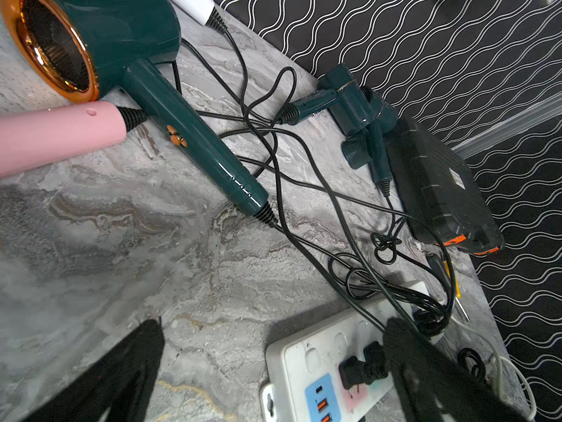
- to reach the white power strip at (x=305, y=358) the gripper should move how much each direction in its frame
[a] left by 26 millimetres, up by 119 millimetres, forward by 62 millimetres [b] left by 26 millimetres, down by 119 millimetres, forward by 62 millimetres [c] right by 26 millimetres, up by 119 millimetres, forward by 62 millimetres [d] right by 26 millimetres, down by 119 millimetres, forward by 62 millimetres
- [d] right by 26 millimetres, down by 119 millimetres, forward by 62 millimetres
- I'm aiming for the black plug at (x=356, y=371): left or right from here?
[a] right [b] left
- [a] right
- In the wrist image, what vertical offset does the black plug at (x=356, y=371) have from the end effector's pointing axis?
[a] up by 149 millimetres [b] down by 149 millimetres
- [b] down by 149 millimetres
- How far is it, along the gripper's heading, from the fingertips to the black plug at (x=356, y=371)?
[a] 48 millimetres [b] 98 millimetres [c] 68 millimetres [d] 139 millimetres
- [c] 68 millimetres
